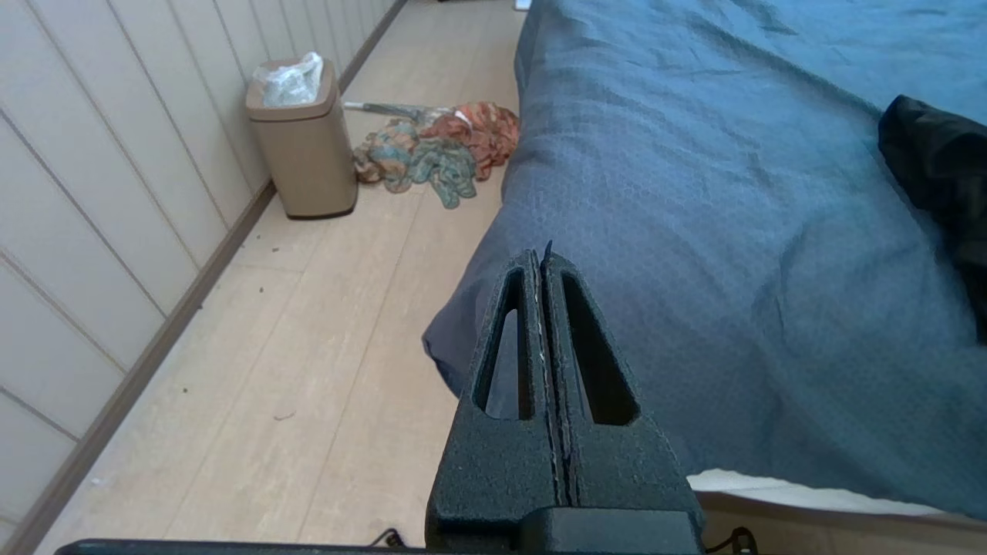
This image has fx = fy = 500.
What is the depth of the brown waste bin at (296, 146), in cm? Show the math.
Real size ~ 18.9 cm
Edges: (264, 154), (347, 134)
Size in pixels = sqrt((347 - 264)**2 + (154 - 134)**2) = 85 px
Depth = focal length * real size / size in pixels = 500 * 18.9 / 85 = 111.2 cm
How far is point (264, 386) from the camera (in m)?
1.003
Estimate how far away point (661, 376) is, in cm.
37.2
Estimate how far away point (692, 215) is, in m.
0.378
